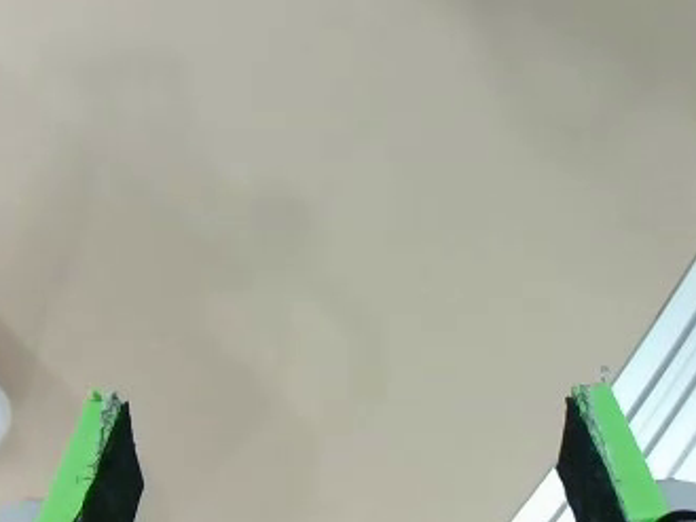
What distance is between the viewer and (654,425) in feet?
1.86

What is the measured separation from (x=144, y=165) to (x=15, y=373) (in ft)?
0.48

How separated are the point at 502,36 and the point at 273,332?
22.1 centimetres

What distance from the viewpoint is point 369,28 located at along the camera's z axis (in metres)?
0.44

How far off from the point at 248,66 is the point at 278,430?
0.694 ft

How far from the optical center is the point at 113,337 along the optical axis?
42.9cm

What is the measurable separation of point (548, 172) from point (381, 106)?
10.5 centimetres

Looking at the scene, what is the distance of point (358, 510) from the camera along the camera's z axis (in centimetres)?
42.0

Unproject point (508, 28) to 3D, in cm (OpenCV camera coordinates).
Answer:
(9.7, -13.9, 44.1)

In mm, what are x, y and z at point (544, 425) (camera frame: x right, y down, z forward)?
(112, 95, 423)

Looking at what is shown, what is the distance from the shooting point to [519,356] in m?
0.43

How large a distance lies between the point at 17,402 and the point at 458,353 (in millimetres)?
261

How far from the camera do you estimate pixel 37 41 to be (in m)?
0.45

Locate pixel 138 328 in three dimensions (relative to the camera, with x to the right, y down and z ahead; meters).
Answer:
(-0.120, 0.040, 0.429)

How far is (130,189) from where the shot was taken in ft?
1.43

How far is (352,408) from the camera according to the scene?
425 mm

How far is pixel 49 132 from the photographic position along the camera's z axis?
0.44 metres

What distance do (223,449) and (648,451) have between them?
0.34m
